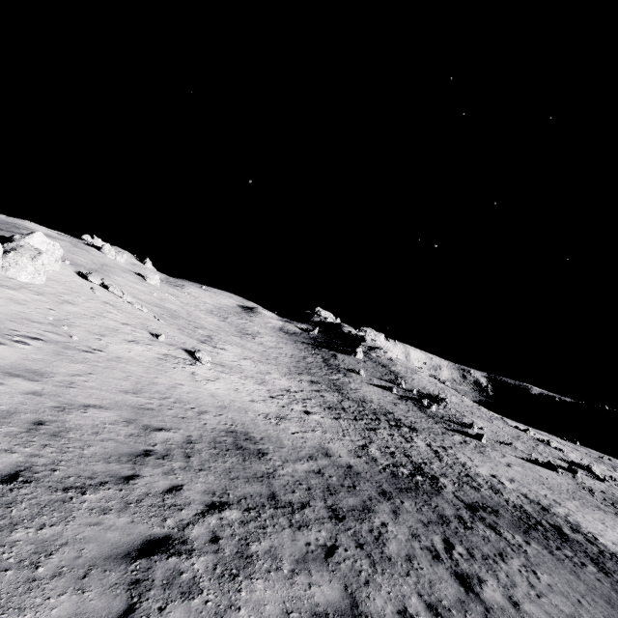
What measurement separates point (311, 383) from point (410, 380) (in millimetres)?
38273

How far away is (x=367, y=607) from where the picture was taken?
6004mm

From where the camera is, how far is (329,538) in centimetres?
819

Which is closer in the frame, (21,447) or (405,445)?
(21,447)

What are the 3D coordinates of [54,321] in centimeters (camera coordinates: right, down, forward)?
(-1405, 67, 1706)

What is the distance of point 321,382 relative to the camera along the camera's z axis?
43.7 m

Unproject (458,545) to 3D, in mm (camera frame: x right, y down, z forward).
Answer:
(5088, 8053, 10539)

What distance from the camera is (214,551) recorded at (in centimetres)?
609

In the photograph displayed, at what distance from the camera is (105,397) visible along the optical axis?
12102 millimetres

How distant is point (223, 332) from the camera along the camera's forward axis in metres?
54.3

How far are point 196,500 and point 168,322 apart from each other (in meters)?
28.9

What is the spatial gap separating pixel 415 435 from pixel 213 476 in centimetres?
2536

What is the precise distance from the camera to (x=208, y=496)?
8.09 metres

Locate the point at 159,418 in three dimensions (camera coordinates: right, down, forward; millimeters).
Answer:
(-6005, 4411, 12438)

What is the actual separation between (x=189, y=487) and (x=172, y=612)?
396cm

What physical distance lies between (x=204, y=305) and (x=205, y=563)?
74.5 m

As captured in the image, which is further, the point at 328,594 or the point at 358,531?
the point at 358,531

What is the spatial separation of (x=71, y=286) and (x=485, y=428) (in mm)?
54968

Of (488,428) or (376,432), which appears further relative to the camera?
(488,428)

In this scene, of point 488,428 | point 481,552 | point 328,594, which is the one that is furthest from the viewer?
point 488,428

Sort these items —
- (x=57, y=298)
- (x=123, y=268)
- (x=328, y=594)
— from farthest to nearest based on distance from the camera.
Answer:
(x=123, y=268), (x=57, y=298), (x=328, y=594)

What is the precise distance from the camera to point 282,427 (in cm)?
1852

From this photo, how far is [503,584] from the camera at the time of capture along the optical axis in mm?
8820
